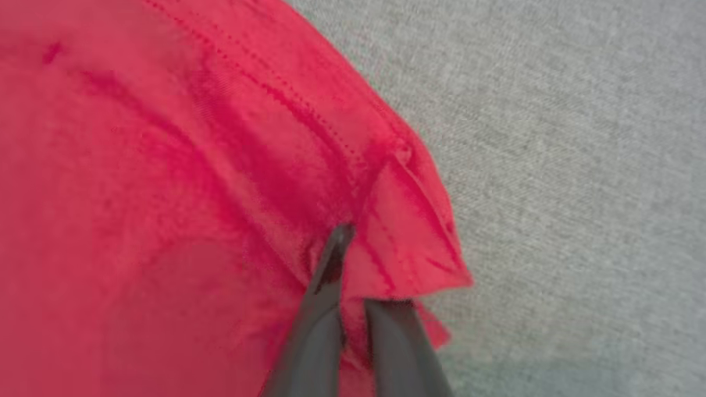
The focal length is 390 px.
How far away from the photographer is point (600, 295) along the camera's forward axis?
0.116 metres

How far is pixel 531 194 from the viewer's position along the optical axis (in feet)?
0.385

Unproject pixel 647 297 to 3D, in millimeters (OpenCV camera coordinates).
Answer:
(90, 30, 118)

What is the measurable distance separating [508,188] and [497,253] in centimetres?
2.0

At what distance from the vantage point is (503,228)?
0.380 feet

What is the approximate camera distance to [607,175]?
0.396 feet

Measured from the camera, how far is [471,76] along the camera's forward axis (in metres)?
0.121

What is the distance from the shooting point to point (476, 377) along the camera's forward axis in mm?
114

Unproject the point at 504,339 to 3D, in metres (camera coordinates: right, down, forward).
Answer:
(0.045, 0.042, 0.114)

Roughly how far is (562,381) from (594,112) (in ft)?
0.275

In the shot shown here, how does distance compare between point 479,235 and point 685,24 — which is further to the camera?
point 685,24

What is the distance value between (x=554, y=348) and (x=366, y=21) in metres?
0.115

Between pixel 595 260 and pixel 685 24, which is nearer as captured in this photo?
pixel 595 260

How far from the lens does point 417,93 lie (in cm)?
11.8

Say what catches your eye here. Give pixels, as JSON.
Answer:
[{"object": "red hem", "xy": [405, 232]}]

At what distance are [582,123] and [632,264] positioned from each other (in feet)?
0.150

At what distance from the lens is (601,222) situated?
0.118 m
